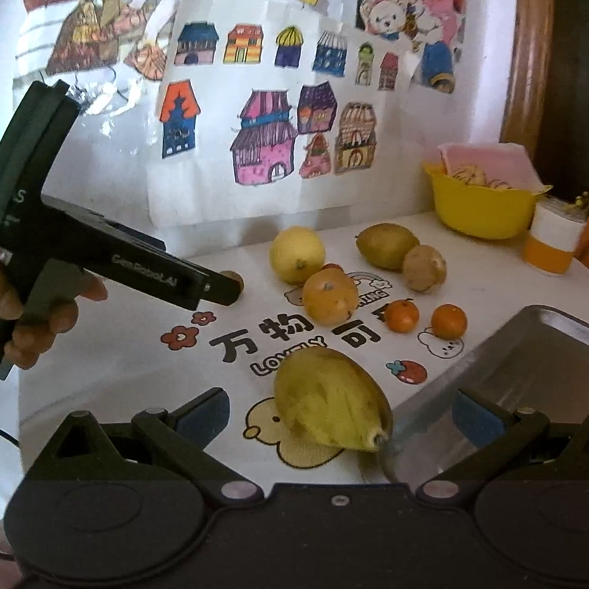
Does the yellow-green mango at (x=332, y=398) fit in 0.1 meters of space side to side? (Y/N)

Y

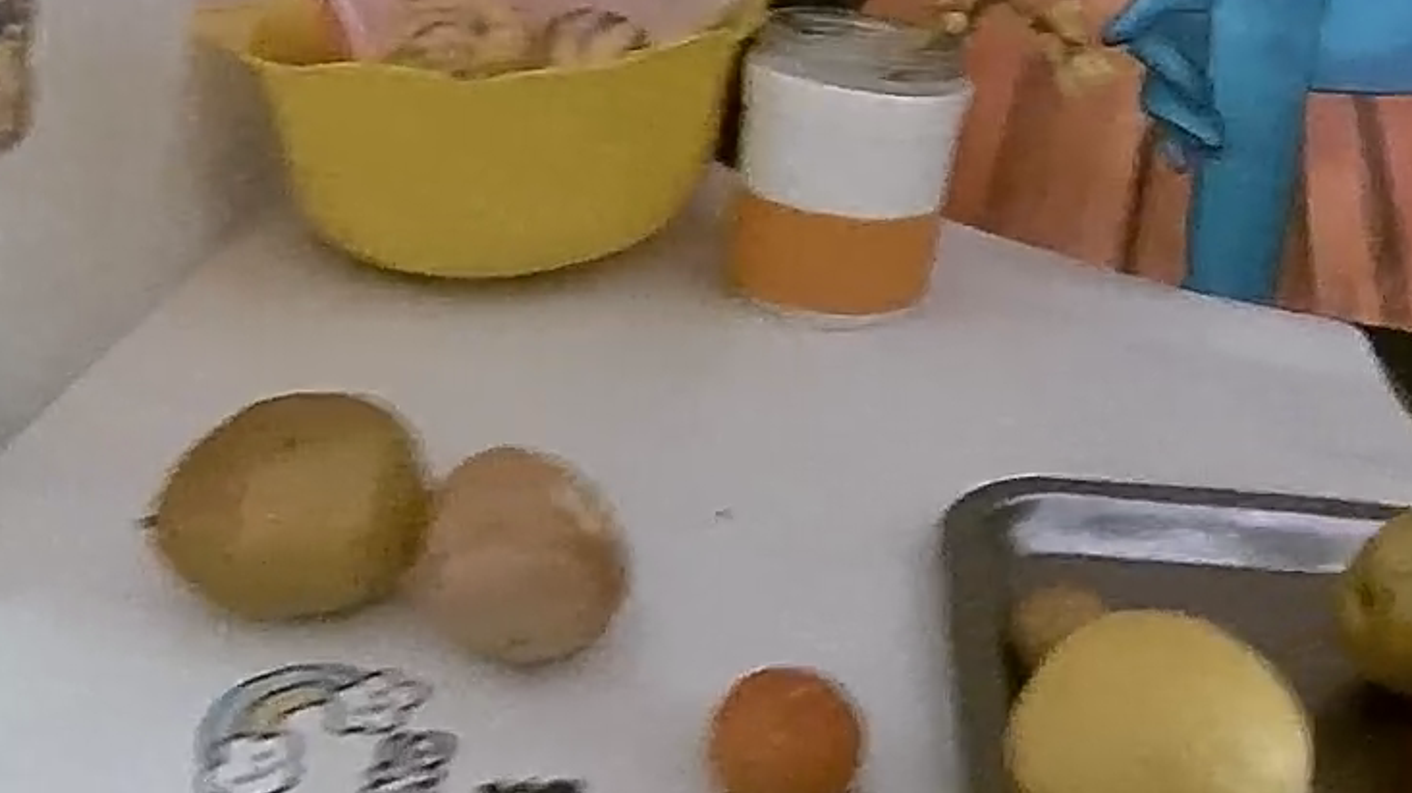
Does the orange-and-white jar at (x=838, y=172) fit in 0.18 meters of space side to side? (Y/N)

Y

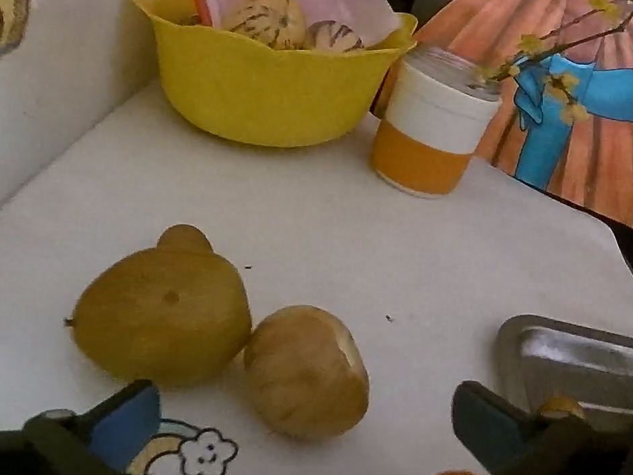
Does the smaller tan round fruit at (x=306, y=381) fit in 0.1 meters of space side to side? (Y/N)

Y

